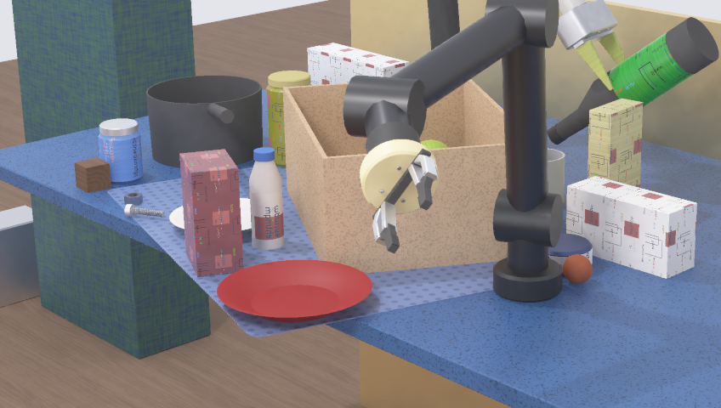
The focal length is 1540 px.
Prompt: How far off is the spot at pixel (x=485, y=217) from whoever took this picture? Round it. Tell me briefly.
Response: 2.1 m from the camera.

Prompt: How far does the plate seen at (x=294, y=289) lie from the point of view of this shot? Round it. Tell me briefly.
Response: 2.1 m.

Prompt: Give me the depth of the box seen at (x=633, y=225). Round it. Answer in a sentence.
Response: I'd say 2.1 m.

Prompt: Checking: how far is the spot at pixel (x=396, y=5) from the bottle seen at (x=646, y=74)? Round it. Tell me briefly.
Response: Close to 0.9 m.

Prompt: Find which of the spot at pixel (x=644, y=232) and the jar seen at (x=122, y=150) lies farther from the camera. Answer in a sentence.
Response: The jar seen at (x=122, y=150) lies farther out.

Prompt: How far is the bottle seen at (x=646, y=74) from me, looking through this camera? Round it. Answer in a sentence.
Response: The camera is 2.3 m from the bottle seen at (x=646, y=74).

